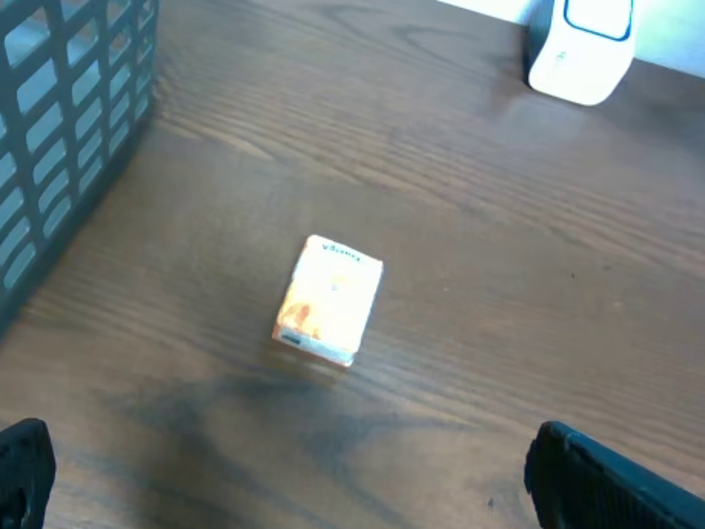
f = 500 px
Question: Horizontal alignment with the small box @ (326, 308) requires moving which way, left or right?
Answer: right

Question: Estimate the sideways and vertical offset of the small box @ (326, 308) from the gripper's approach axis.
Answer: right 23mm; down 82mm

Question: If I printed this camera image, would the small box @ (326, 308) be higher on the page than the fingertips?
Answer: yes

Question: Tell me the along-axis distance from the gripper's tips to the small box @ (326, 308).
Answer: approx. 195mm

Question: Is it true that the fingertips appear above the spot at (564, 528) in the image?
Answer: yes

